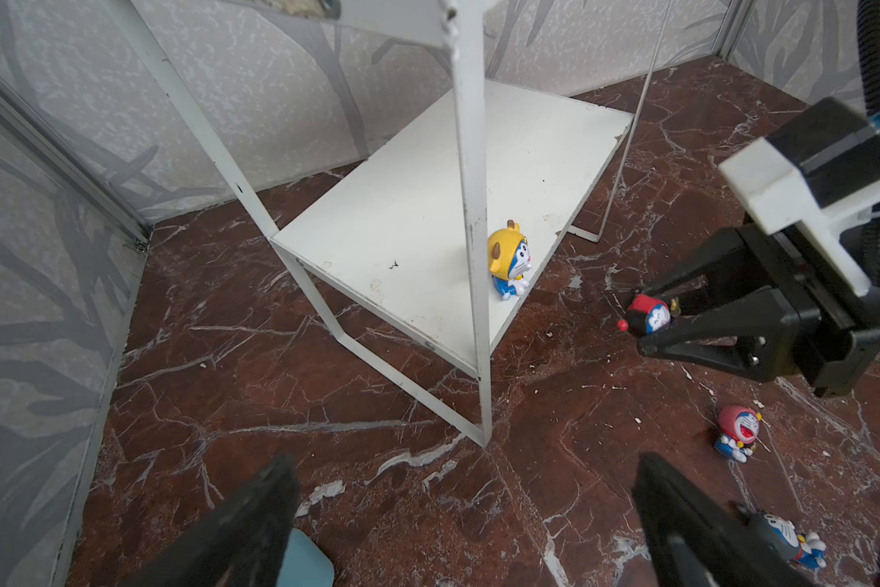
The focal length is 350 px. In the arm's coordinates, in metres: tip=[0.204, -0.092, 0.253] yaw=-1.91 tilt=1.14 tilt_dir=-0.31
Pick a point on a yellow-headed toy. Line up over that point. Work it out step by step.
Yellow-headed toy: at (510, 258)
Spot straight below the gripper: (482, 542)
Gap right in the image ≈ 0.025 m
Gap up in the image ≈ 0.114 m
Image right, in the arm's axes = (cos(yaw), sin(yaw)) = (cos(-1.91), sin(-1.91)) = (-0.333, -0.943)
Image up, in the arm's axes = (-sin(yaw), cos(yaw)) = (0.943, -0.333)
Move = gap right * image right + gap up * image up = 0.025 * (-0.333, -0.943) + 0.114 * (0.943, -0.333) = (0.099, -0.062) m
Goal = tip + move = (0.204, -0.092) + (0.099, -0.062) = (0.303, -0.154) m
Length of the move = sqrt(0.099^2 + (-0.062)^2) = 0.117 m
Lined up before the move (within 0.02 m)? 0.117 >= 0.02, so no
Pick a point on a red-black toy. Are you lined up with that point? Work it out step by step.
Red-black toy: at (648, 314)
Spot straight below the gripper: (482, 542)
Gap right in the image ≈ 0.117 m
Gap up in the image ≈ 0.105 m
Image right, in the arm's axes = (cos(yaw), sin(yaw)) = (cos(-1.91), sin(-1.91)) = (-0.333, -0.943)
Image up, in the arm's axes = (-sin(yaw), cos(yaw)) = (0.943, -0.333)
Move = gap right * image right + gap up * image up = 0.117 * (-0.333, -0.943) + 0.105 * (0.943, -0.333) = (0.060, -0.145) m
Goal = tip + move = (0.204, -0.092) + (0.060, -0.145) = (0.264, -0.237) m
Length of the move = sqrt(0.060^2 + (-0.145)^2) = 0.157 m
Lined up (within 0.02 m)? 0.157 >= 0.02, so no
